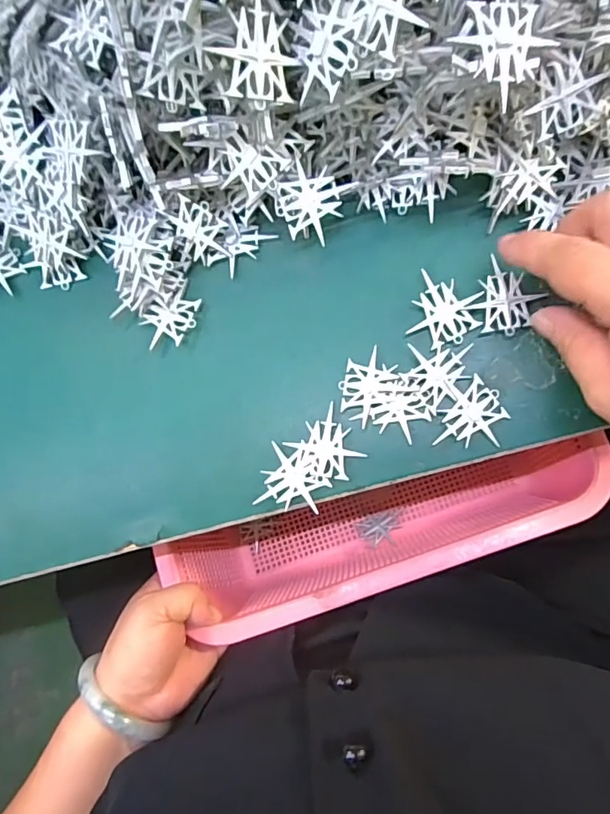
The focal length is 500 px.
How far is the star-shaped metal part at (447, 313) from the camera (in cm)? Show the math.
Opposite edges: (412, 301), (475, 328)
True size ~ 3.5 cm
Size in the image = sqrt((475 - 412)**2 + (328 - 301)**2) = 69 px
Distance = focal length * true size / size in the image = 500 * 3.5 / 69 = 25.4 cm
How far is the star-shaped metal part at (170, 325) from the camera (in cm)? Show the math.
Opposite edges: (141, 321), (196, 321)
True size ~ 3.1 cm
Size in the image = 196 - 141 = 55 px
Distance = focal length * true size / size in the image = 500 * 3.1 / 55 = 28.2 cm
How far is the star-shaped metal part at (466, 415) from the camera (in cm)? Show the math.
Opposite edges: (442, 417), (509, 417)
True size ~ 3.4 cm
Size in the image = 509 - 442 = 67 px
Distance = focal length * true size / size in the image = 500 * 3.4 / 67 = 25.4 cm
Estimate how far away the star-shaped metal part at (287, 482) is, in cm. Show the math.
Opposite edges: (274, 469), (331, 487)
True size ~ 3.1 cm
Size in the image = sqrt((331 - 274)**2 + (487 - 469)**2) = 60 px
Distance = focal length * true size / size in the image = 500 * 3.1 / 60 = 25.8 cm
